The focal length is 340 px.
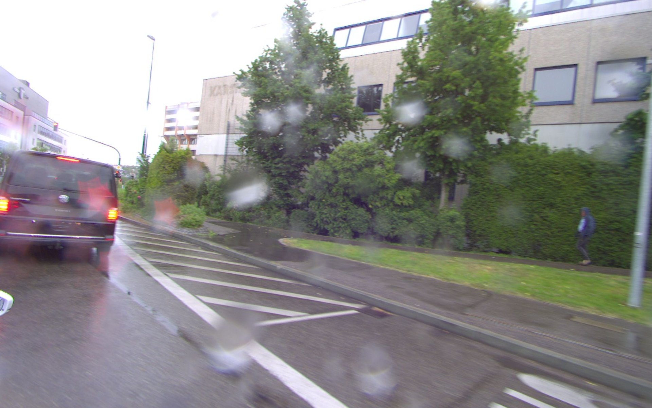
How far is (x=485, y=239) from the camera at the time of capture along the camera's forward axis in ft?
42.8

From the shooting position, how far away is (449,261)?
10339mm

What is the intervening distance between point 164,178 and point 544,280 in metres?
14.2

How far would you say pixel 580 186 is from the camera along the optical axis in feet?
38.0

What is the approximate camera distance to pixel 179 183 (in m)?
14.7

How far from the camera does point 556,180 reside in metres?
11.9

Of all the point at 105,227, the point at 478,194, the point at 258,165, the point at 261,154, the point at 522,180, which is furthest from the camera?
the point at 258,165

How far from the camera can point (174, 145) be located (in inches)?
586

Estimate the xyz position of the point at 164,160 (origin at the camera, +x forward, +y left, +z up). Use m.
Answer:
(14.55, 7.08, 2.19)

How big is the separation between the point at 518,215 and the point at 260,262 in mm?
9755

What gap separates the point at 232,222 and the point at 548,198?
630 inches

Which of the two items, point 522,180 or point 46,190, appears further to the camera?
point 522,180

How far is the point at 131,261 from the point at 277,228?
14.7 metres

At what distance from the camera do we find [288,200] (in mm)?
18935

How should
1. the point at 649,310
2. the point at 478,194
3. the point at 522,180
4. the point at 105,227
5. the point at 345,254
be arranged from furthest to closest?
1. the point at 478,194
2. the point at 522,180
3. the point at 345,254
4. the point at 649,310
5. the point at 105,227

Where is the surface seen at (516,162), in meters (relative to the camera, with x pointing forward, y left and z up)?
(12.62, -7.12, 1.83)

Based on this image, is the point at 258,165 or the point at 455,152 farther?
the point at 258,165

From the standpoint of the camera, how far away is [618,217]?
1106cm

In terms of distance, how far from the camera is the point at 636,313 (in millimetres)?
6789

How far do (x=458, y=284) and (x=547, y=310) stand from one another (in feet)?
6.37

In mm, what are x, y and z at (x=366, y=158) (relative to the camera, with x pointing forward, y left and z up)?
(14457, -1699, 2257)

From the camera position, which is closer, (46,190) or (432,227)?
(46,190)

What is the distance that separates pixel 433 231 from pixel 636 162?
6.89 meters
